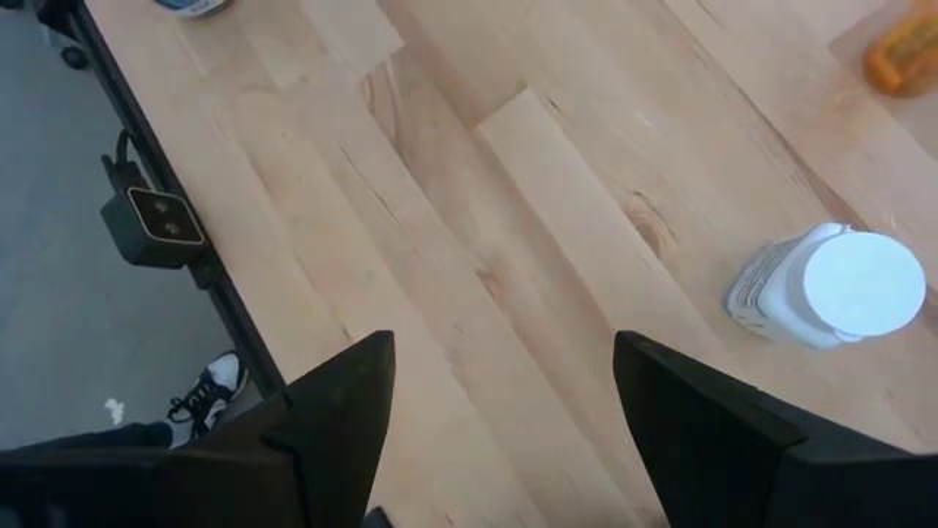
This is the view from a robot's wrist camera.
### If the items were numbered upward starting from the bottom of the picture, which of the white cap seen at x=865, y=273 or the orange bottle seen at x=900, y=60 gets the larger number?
The orange bottle.

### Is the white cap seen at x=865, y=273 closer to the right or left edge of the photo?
Right.

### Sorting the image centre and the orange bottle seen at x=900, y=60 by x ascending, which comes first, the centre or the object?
The centre.

